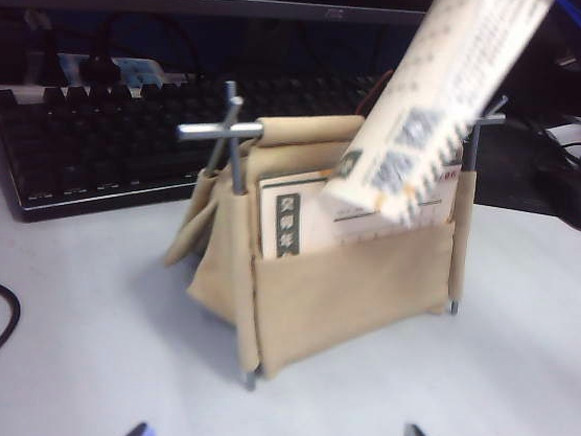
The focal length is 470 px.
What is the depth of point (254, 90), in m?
0.523
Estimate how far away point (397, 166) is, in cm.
22.1
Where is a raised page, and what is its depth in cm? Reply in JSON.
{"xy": [450, 92], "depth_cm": 21.4}
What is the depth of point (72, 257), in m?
0.340
